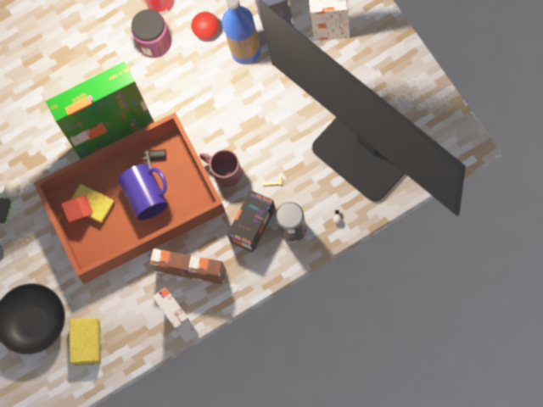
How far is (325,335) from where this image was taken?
4.216m

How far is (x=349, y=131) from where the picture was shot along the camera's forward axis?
139.82 inches

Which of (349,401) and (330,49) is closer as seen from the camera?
(330,49)

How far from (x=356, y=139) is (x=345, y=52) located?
0.234 metres

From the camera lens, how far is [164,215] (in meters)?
3.538

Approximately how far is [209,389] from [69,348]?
81.5 cm

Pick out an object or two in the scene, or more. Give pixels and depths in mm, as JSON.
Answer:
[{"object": "box", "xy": [176, 315], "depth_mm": 3293}, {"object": "sponge", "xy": [85, 341], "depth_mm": 3434}]

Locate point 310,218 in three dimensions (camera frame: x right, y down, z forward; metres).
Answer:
(0.094, 0.035, 3.508)

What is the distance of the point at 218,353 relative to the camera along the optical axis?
4228 mm

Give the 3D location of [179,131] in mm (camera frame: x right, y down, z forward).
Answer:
(-225, -178, 3598)

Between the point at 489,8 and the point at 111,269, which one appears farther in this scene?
the point at 489,8

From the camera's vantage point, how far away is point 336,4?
11.398 feet

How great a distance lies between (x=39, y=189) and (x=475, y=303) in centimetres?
137.2

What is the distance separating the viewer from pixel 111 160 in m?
3.590

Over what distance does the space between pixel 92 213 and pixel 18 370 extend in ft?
1.349

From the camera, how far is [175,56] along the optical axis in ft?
12.004

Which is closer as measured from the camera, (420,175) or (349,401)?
(420,175)

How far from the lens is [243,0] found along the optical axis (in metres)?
3.687
